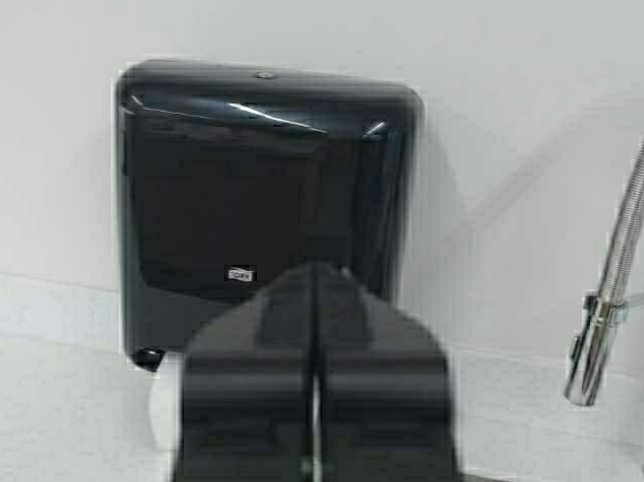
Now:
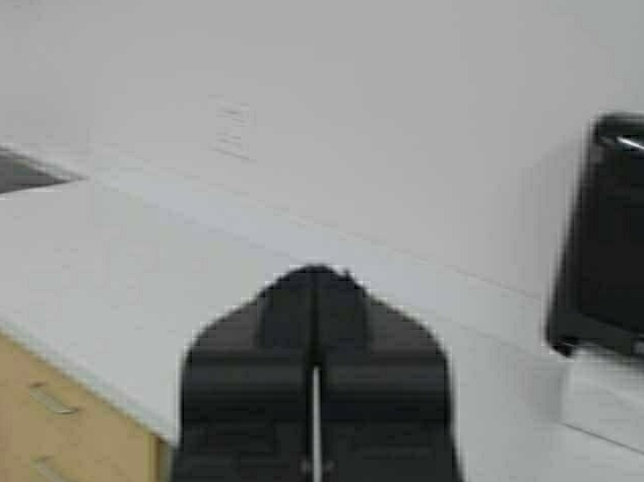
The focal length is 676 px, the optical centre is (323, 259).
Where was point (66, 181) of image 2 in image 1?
out of view
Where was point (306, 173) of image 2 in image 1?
out of view
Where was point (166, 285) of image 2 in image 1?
out of view
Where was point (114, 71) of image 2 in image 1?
out of view
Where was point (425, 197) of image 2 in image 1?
out of view
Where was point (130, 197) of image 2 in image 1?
out of view
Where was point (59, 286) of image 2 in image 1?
out of view
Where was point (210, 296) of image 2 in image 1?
out of view
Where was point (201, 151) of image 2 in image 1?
out of view
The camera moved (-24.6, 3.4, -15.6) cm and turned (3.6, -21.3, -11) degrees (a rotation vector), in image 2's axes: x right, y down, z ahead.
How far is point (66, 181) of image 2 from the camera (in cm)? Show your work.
In image 1: out of view, so can't triangulate
Estimated depth ≈ 172.2 cm
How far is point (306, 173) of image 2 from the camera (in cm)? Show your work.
In image 1: out of view, so can't triangulate
Estimated depth ≈ 127.3 cm
